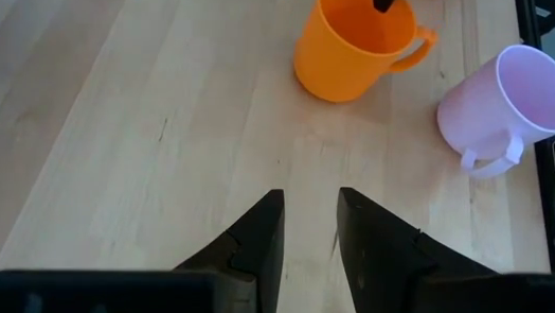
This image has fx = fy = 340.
**The spot at <271, 58> is how far from the camera?
A. 23.4 centimetres B. 35.2 centimetres C. 79.8 centimetres D. 53.0 centimetres**
B. 35.2 centimetres

**Which is more close to camera, the spot at <467, 236> or the spot at <129, 190>?
A. the spot at <129, 190> B. the spot at <467, 236>**
A. the spot at <129, 190>

**Given 10 centimetres, is the spot at <422, 262> nearer the camera than that?
A. Yes B. No**
A. Yes

**The spot at <91, 155> — depth?
A. 15.8 centimetres B. 48.2 centimetres C. 27.6 centimetres D. 84.2 centimetres**
C. 27.6 centimetres

**Find the depth of the spot at <543, 190>.
A. 8.4 centimetres B. 81.4 centimetres C. 38.2 centimetres D. 18.0 centimetres**
C. 38.2 centimetres

**Judge whether the spot at <251, 163> lies more than 50 centimetres away from the camera.
A. Yes B. No**
B. No

